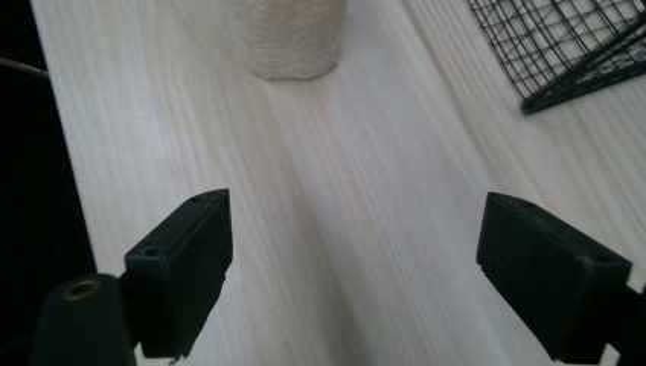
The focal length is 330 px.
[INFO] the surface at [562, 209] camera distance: 0.179 metres
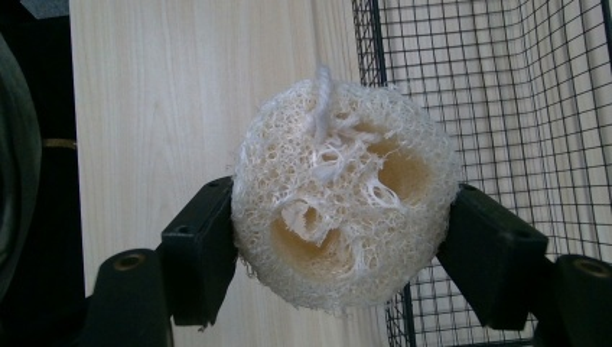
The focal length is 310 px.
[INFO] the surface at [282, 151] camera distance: 0.066 metres
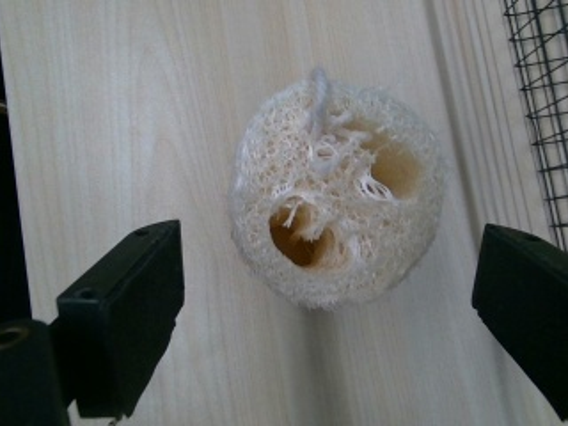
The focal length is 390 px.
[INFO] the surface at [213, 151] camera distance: 0.182 metres
